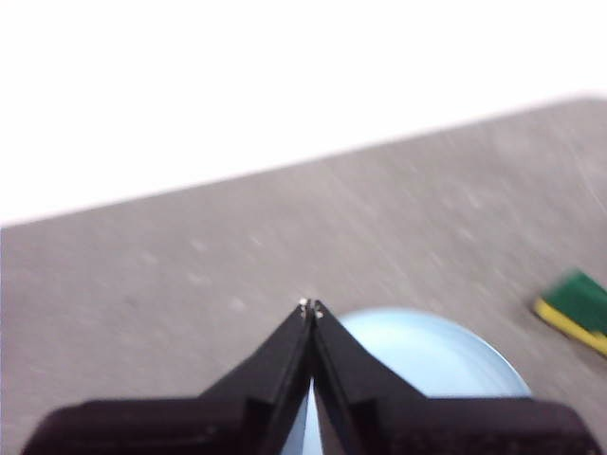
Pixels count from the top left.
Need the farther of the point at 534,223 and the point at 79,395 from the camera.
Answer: the point at 534,223
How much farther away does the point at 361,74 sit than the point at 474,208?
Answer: About 12 centimeters further away.
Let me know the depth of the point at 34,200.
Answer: 66 centimeters or so.
